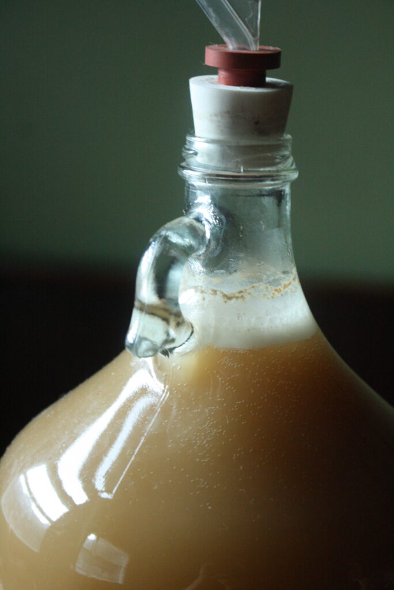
What's the depth of the red rubber stopper at (242,64) in this frame (cm)? No need to be exact. Write numbers in words.
Answer: Forty-one centimetres
Give me the depth of the glass jug handle. Answer in cm. No need to be exact. Write numbers in words.
Answer: Forty-one centimetres
Please verify whether the lens is less than 90 centimetres from the white rubber stopper at (239,108).
Answer: Yes
